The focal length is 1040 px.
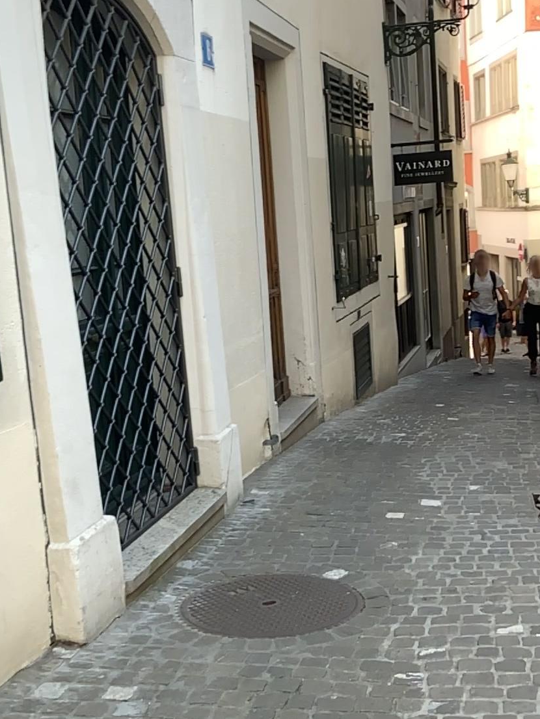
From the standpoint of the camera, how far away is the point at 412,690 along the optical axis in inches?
125

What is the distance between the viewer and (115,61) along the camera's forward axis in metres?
4.59

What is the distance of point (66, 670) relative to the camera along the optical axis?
3.45 metres

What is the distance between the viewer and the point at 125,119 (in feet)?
15.5

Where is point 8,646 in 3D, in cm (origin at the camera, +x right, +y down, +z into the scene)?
(-84, 93, 341)

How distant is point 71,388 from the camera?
375cm

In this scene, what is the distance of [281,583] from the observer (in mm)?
4248

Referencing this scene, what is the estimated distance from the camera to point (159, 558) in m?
4.58

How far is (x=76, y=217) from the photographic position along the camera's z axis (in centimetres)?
411

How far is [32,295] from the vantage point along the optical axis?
3612mm
